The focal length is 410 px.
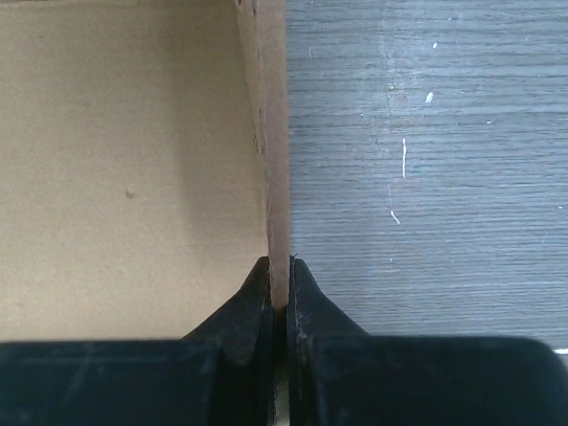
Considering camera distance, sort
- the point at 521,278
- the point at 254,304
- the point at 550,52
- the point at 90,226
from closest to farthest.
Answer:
the point at 254,304
the point at 550,52
the point at 90,226
the point at 521,278

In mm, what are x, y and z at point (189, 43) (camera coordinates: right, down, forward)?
(-31, -56, 135)

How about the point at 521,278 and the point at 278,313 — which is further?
the point at 521,278

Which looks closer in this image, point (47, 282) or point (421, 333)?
point (47, 282)

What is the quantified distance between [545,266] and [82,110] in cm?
21.0

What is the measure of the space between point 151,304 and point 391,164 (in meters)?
0.121

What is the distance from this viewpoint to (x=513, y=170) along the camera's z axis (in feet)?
0.543

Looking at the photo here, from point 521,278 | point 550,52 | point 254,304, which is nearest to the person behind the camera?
point 254,304

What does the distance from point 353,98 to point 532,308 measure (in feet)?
0.478

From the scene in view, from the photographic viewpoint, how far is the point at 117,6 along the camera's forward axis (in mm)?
130

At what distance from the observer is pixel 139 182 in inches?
6.24

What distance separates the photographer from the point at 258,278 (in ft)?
0.390

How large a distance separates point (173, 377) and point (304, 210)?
14.0 cm

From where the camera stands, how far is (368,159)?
161mm

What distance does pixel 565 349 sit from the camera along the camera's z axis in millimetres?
221

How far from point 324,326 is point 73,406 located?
2.33 inches

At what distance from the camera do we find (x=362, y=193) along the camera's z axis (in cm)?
16.9

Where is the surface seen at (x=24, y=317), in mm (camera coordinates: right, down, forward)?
(-122, 49, 191)

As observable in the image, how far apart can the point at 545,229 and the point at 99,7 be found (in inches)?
7.73

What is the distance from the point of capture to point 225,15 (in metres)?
0.131

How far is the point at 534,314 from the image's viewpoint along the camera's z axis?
0.679 ft

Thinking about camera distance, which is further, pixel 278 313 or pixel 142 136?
pixel 142 136

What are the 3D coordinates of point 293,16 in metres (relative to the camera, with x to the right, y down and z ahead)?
(0.003, -0.065, 0.135)
